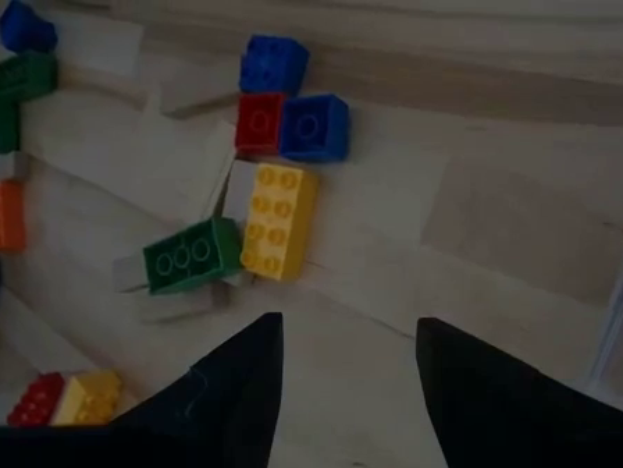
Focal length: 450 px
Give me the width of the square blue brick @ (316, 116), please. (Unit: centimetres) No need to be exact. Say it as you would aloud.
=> Four centimetres.
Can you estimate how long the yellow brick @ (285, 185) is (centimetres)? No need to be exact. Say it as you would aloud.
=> Six centimetres.
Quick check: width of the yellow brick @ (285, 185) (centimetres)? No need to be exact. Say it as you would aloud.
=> Four centimetres.
